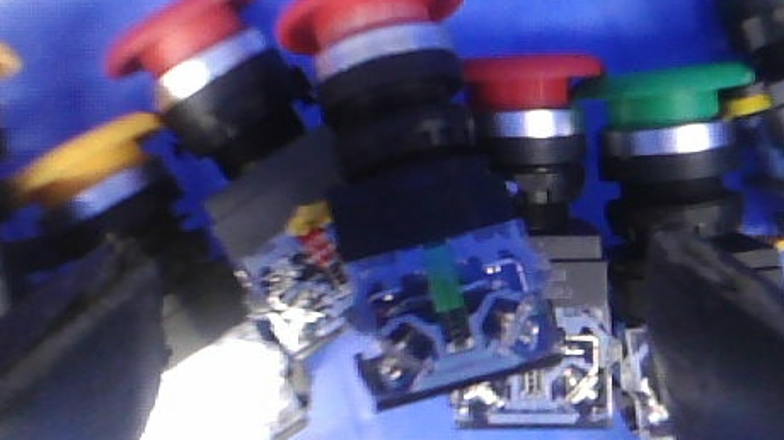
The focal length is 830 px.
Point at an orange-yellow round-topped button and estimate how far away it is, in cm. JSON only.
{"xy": [79, 164], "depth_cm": 17.1}
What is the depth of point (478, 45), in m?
0.204
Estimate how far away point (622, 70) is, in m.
0.204
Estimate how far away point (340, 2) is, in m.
0.160
